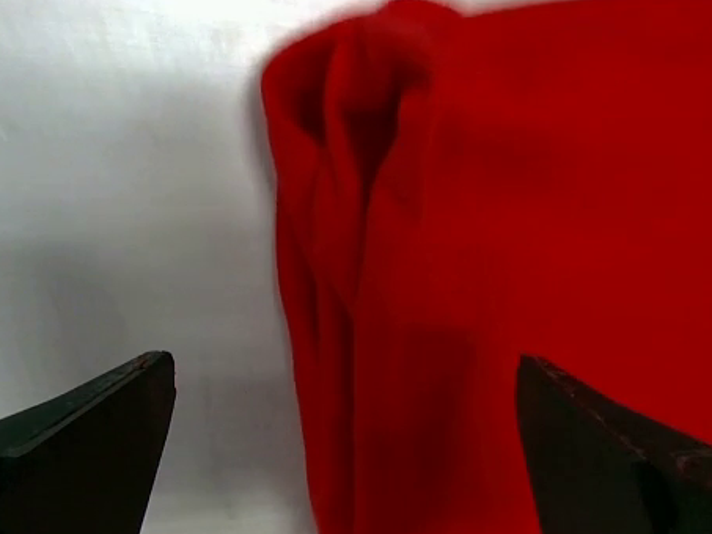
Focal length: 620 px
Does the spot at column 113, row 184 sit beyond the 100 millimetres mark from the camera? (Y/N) Y
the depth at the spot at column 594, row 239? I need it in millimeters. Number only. 189
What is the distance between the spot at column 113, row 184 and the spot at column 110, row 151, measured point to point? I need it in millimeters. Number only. 9
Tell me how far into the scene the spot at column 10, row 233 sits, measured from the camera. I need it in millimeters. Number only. 169
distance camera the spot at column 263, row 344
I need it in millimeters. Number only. 196
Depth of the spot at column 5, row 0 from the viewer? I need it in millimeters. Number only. 156
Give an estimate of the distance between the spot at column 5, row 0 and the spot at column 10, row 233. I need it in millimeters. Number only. 59
